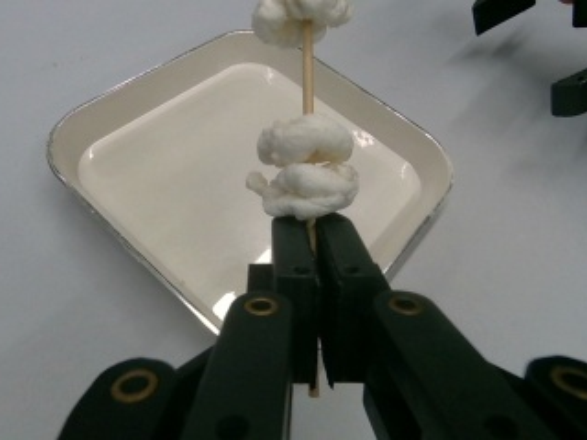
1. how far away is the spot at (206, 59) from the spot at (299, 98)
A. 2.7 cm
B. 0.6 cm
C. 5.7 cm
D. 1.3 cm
C
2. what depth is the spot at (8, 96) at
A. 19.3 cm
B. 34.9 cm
A
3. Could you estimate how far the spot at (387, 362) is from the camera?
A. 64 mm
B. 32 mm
A
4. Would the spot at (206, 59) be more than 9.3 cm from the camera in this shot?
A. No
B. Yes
B
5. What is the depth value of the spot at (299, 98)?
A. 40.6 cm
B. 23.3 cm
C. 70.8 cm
B
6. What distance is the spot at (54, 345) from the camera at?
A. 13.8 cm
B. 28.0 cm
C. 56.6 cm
A
